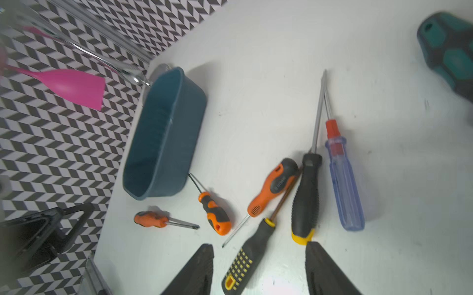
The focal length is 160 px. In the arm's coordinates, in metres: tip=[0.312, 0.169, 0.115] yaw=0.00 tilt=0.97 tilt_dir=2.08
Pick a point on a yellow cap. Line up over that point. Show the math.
Yellow cap: at (301, 240)
Where the gripper would land: (301, 236)
Gap right in the image ~ -0.002 m
Gap up in the image ~ -0.003 m
Image right, in the arm's axes = (cos(yaw), sin(yaw)) = (cos(0.00), sin(0.00)) = (1.000, 0.000)
Image up, in the arm's axes = (-sin(yaw), cos(yaw)) = (0.000, 1.000)
Move = gap right * image right + gap up * image up = -0.002 * (1.000, 0.000) + (-0.003) * (0.000, 1.000) = (-0.002, -0.003) m
Goal = tip + move = (0.312, 0.169) + (-0.002, -0.003) = (0.310, 0.166) m
Length of the move = sqrt((-0.002)**2 + (-0.003)**2) = 0.004 m
Lined up to begin with (within 0.02 m)? 0.004 < 0.02, so yes
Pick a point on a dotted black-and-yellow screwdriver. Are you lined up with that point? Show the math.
Dotted black-and-yellow screwdriver: at (240, 265)
Where the gripper would land: (301, 236)
Gap right in the image ~ -0.075 m
Gap up in the image ~ -0.033 m
Image right, in the arm's axes = (cos(yaw), sin(yaw)) = (cos(0.00), sin(0.00)) = (1.000, 0.000)
Image up, in the arm's axes = (-sin(yaw), cos(yaw)) = (0.000, 1.000)
Move = gap right * image right + gap up * image up = -0.075 * (1.000, 0.000) + (-0.033) * (0.000, 1.000) = (-0.075, -0.033) m
Goal = tip + move = (0.312, 0.169) + (-0.075, -0.033) = (0.237, 0.136) m
Length of the move = sqrt((-0.075)**2 + (-0.033)**2) = 0.082 m
Lined up (within 0.02 m)? 0.082 >= 0.02, so no
